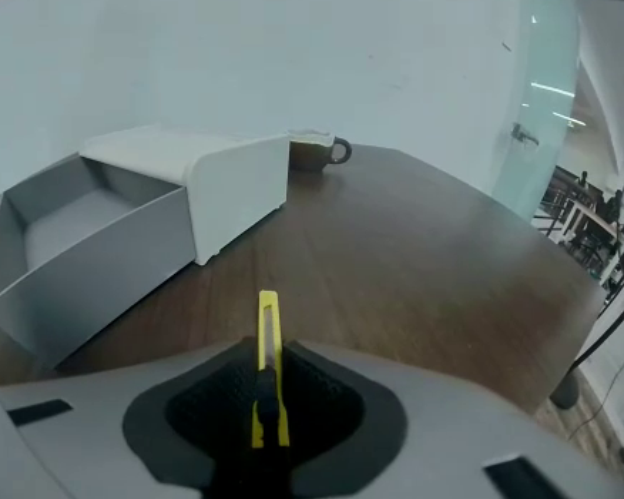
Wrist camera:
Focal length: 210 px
<question>What's the depth of the dark brown wooden table at (419,264) in this frame? No need to be exact.</question>
<answer>0.22 m</answer>
<question>Give me the range from the camera to the open grey rectangular box at (94,270). No need to be exact.</question>
<answer>0.08 m</answer>
<question>how far is the open grey rectangular box at (94,270) from the spot at (271,103) in real life
No need to be exact.</question>
<answer>0.76 m</answer>
<question>How far does the camera sit from the spot at (362,341)? No need to be exact.</question>
<answer>0.14 m</answer>
